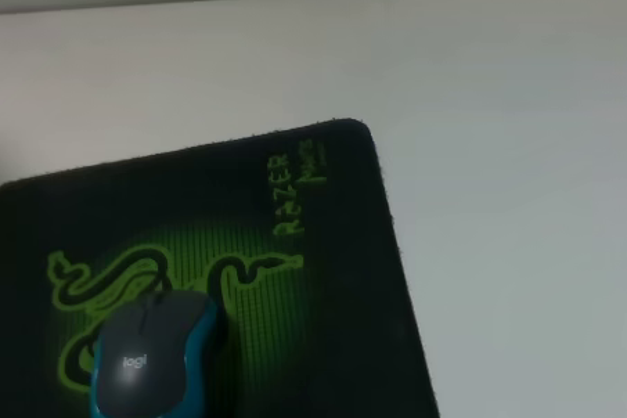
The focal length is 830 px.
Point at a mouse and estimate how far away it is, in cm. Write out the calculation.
Pixel: (155, 339)
Endpoints: (94, 363), (205, 376)
Size in pixels = sqrt((205 - 94)**2 + (376 - 363)**2) = 112 px
Actual size ~ 5.3 cm
Depth = focal length * actual size / size in pixels = 830 * 5.3 / 112 = 39.3 cm
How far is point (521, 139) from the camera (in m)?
0.519
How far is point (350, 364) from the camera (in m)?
0.428
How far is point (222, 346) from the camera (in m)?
0.442
